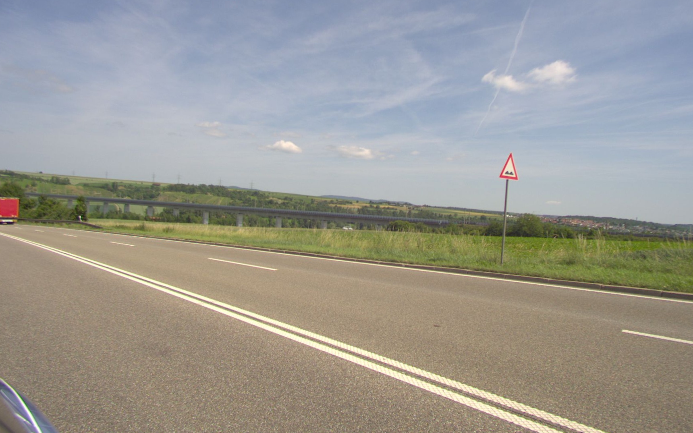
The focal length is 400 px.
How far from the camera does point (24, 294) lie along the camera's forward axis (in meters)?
7.63

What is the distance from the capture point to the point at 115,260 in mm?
13630

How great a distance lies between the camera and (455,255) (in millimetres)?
13187

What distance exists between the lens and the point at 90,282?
8.89m

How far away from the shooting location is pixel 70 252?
54.0ft

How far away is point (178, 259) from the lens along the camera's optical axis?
14183 mm

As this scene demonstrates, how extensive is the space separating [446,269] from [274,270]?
4.68 m

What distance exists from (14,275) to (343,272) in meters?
8.41

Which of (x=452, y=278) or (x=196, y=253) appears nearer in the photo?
(x=452, y=278)

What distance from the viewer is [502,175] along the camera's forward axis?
10870mm

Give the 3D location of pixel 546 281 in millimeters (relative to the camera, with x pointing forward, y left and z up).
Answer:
(9072, -4482, -1412)

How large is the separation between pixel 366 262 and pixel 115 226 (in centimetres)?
3684

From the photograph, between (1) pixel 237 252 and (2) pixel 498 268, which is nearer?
(2) pixel 498 268

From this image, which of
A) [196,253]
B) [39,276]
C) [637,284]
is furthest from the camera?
[196,253]

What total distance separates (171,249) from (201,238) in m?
6.22

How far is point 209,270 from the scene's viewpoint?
429 inches

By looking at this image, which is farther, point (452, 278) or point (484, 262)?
point (484, 262)

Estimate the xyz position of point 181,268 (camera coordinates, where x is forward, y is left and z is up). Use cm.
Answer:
(1160, 476, -144)

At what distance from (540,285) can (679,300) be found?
2.36 m

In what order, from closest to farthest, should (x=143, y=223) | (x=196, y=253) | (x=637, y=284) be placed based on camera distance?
1. (x=637, y=284)
2. (x=196, y=253)
3. (x=143, y=223)

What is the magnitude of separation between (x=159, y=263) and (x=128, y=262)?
1.02 metres

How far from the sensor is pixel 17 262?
1330 centimetres

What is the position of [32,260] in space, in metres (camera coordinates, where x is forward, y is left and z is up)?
(13.71, 10.73, -1.45)
